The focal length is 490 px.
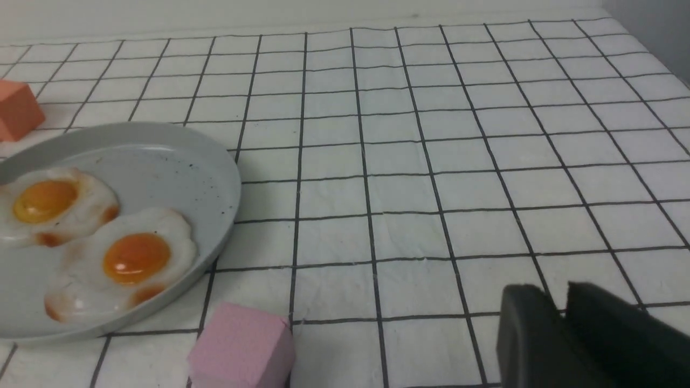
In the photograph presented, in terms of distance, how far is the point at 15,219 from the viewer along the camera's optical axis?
31.5 cm

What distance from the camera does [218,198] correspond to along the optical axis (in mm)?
333

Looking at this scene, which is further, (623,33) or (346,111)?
(623,33)

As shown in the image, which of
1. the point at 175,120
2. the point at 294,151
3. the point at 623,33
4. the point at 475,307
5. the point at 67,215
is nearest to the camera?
the point at 475,307

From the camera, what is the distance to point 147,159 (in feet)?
1.201

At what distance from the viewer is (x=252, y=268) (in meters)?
0.291

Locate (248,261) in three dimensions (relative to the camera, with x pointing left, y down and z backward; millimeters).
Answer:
(65, 35, -295)

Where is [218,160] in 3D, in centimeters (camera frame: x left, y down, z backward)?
(9.8, -3.0, -35.0)

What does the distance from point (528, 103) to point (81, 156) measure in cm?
35.6

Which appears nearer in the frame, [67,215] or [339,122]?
[67,215]

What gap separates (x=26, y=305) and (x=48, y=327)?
0.024m

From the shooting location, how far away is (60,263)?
0.954 ft

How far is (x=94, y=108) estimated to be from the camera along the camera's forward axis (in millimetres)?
425

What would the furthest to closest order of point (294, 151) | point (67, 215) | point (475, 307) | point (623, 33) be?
point (623, 33), point (294, 151), point (67, 215), point (475, 307)

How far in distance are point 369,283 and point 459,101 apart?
0.683ft

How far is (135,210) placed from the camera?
326 mm

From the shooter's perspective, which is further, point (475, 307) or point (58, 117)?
point (58, 117)

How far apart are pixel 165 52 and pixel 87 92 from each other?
90mm

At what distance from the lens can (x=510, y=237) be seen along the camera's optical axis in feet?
0.999

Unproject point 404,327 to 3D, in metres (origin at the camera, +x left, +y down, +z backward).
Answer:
(-0.026, 0.066, -0.260)

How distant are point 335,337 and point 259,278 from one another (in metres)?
0.061

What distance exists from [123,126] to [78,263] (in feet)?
0.416

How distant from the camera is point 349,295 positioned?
0.276 m
